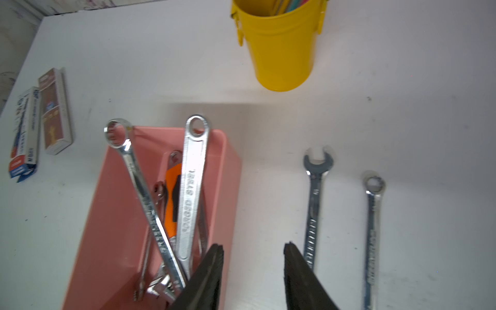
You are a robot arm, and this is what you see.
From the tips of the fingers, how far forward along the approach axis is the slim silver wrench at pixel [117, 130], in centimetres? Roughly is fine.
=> The gripper's remaining advance to be level with the slim silver wrench at pixel [117, 130] is 14cm.
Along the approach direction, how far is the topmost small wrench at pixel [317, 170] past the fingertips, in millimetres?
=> Along where the gripper points, the separation between its tips and the topmost small wrench at pixel [317, 170] is 133mm.
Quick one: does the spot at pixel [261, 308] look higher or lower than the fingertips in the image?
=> The spot at pixel [261, 308] is lower in the image.
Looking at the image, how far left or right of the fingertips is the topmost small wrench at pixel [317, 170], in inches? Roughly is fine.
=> Measured left/right from the fingertips, the topmost small wrench at pixel [317, 170] sits 4in to the right.
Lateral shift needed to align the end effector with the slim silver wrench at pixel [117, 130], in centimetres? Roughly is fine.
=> The sideways correction needed to align the end effector with the slim silver wrench at pixel [117, 130] is 16cm to the left.
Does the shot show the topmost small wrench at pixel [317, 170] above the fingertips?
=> Yes.
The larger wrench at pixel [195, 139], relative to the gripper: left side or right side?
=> For alignment with the larger wrench at pixel [195, 139], the direction of travel is left.
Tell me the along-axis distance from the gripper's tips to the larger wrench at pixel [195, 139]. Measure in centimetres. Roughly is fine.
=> The along-axis distance from the fingertips to the larger wrench at pixel [195, 139] works out to 11cm.
